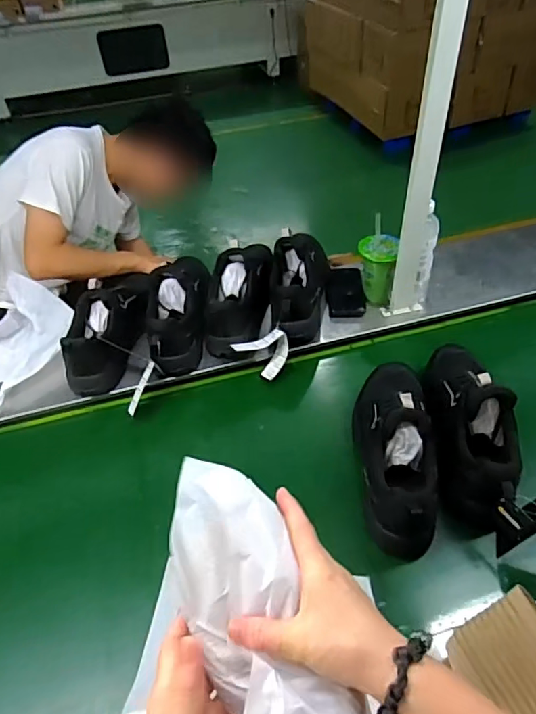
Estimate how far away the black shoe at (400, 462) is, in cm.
83.2
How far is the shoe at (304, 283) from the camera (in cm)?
110.7
